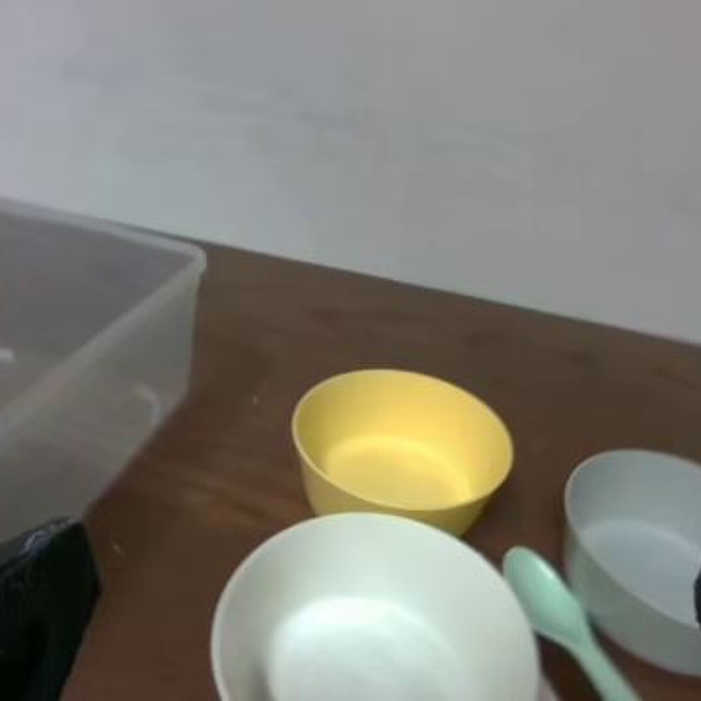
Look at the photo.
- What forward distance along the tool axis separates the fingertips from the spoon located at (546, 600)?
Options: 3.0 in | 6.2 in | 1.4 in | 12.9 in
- 6.2 in
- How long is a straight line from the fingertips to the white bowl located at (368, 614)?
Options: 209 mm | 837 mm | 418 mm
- 209 mm
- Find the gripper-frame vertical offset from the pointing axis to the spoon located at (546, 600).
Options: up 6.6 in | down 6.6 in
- down 6.6 in
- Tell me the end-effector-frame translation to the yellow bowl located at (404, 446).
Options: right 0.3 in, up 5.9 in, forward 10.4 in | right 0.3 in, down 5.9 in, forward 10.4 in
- right 0.3 in, down 5.9 in, forward 10.4 in
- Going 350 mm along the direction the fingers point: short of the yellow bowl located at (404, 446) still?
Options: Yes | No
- No
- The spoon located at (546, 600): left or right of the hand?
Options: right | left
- right
